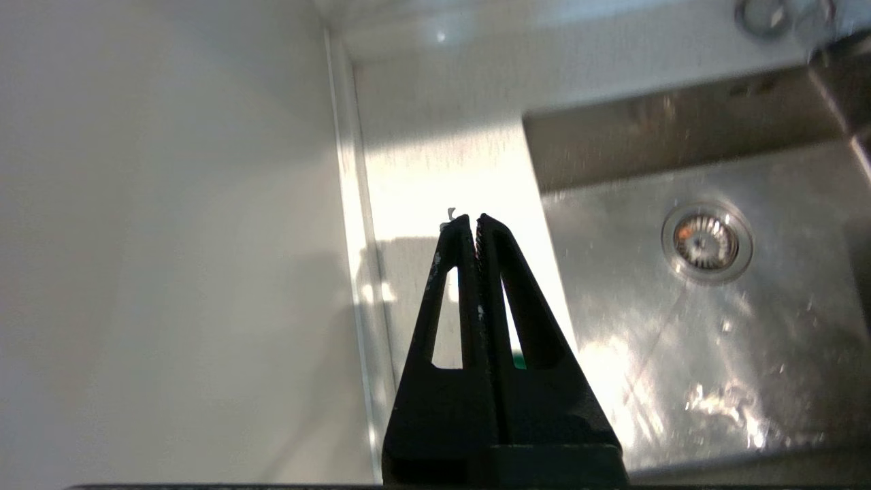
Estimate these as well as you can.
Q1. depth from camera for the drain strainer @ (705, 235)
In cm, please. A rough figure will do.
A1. approximately 59cm

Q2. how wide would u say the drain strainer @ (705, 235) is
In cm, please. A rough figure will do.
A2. approximately 11cm

